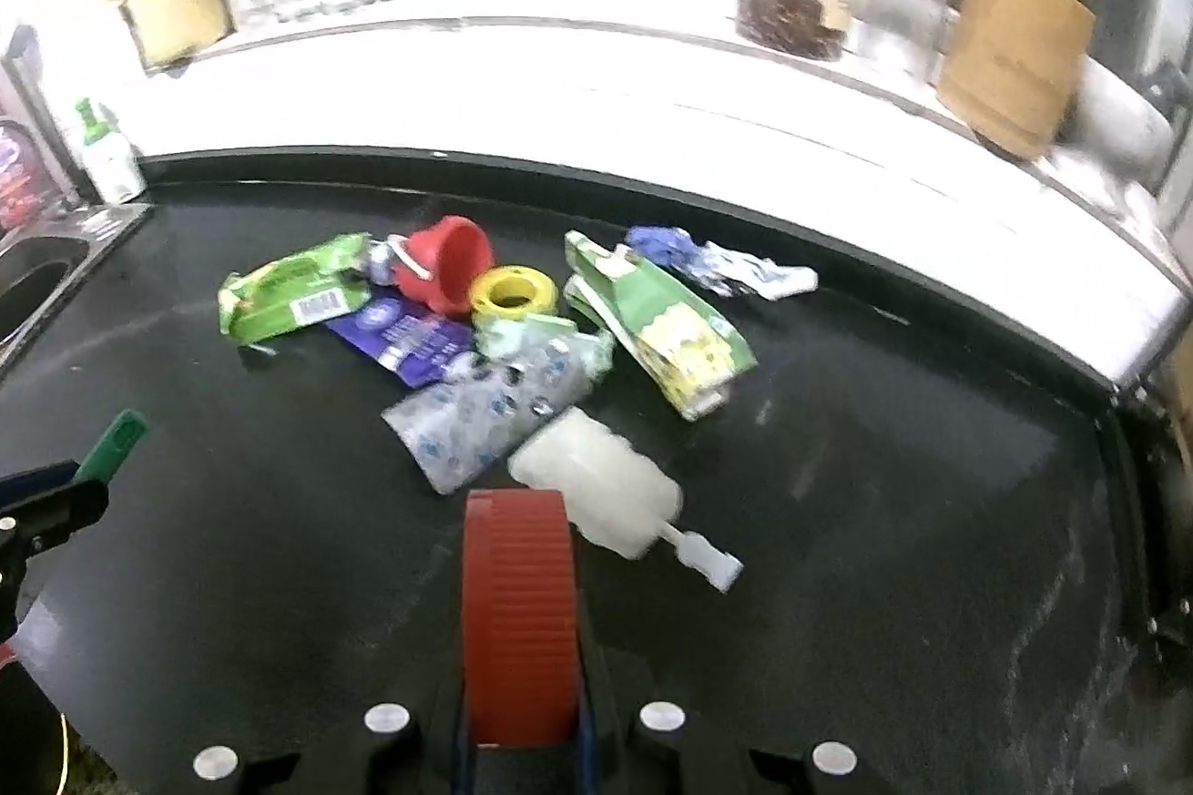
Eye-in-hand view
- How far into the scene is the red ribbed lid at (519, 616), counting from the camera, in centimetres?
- Depth: 9.5 centimetres.
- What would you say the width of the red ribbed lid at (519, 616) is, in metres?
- Around 0.020 metres, I'd say.
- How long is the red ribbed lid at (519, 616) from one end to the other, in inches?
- Somewhere around 1.9 inches.
